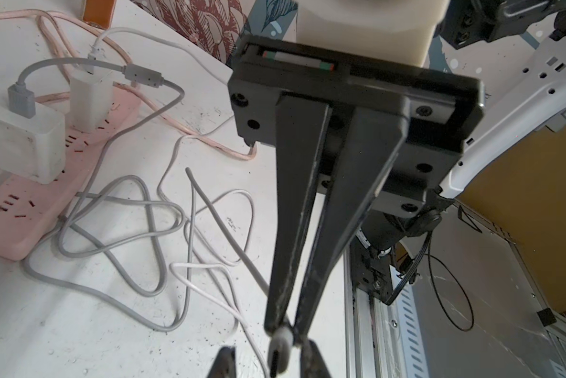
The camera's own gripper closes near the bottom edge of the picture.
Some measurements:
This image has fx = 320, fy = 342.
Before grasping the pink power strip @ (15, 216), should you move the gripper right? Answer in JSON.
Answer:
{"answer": false}
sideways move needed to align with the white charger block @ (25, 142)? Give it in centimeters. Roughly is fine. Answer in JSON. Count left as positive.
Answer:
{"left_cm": 19}
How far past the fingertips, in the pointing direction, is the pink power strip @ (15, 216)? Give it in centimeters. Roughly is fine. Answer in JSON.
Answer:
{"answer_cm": 16}
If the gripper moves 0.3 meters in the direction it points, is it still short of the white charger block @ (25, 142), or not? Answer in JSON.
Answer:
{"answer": false}
